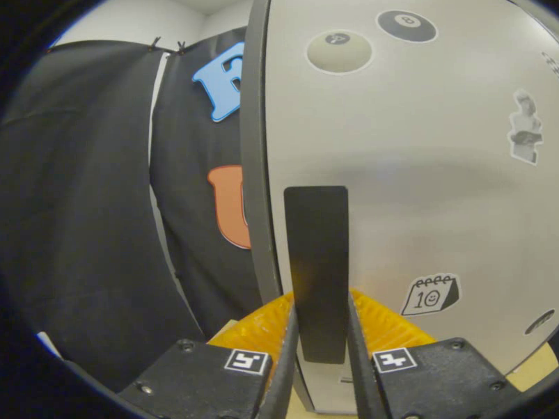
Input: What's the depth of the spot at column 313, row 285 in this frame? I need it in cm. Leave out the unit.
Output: 12
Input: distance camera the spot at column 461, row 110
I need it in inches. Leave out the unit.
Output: 4
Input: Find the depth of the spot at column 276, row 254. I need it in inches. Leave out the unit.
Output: 6
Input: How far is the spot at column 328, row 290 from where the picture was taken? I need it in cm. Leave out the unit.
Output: 12
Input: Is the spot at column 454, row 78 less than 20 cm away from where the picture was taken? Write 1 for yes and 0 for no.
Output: 1
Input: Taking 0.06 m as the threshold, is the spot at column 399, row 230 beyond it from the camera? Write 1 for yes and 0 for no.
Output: 1
